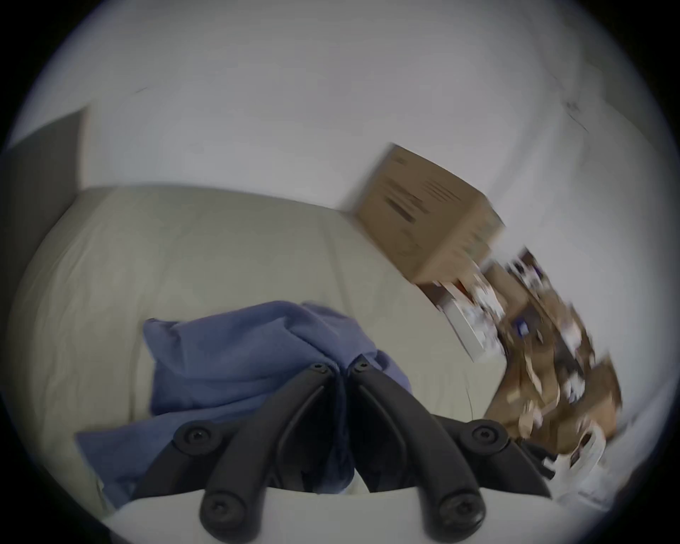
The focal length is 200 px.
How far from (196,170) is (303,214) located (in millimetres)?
541

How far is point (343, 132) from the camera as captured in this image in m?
0.811

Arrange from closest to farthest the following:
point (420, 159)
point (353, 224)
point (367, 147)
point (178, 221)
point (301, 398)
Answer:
point (301, 398) < point (178, 221) < point (420, 159) < point (367, 147) < point (353, 224)

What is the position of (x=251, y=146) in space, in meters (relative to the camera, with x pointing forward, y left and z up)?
(0.683, 0.372, 0.529)

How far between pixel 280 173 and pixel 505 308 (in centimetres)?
191.5

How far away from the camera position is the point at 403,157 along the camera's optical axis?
2.831 ft

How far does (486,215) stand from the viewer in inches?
29.02

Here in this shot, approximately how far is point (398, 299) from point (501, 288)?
1321 millimetres

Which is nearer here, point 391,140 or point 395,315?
point 395,315

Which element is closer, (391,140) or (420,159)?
(420,159)

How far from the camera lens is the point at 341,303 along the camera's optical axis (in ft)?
1.882

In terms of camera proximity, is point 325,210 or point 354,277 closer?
point 354,277

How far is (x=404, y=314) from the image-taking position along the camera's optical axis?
0.675 meters

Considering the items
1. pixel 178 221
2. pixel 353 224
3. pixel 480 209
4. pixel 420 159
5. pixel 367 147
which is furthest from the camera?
pixel 353 224

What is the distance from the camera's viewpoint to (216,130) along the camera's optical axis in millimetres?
562

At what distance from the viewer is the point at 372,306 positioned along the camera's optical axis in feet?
2.072

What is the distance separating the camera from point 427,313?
2.468 feet

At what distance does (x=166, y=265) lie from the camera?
1.233 feet

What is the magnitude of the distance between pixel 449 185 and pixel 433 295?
0.513 meters

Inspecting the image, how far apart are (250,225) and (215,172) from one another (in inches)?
13.26

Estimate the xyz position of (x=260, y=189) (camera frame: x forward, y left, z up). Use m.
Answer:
(0.846, 0.375, 0.390)

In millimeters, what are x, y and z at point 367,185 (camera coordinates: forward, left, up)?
(1058, -150, 489)

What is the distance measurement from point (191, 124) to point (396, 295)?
3.467 feet
